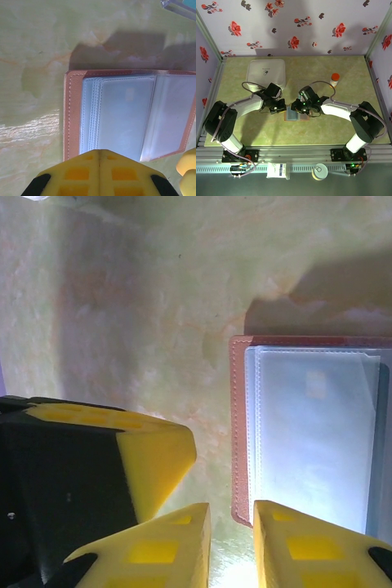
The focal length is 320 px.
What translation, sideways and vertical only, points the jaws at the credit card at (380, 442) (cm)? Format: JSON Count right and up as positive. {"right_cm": 5.3, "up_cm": 0.9}
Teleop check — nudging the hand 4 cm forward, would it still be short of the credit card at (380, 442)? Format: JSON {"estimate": false}
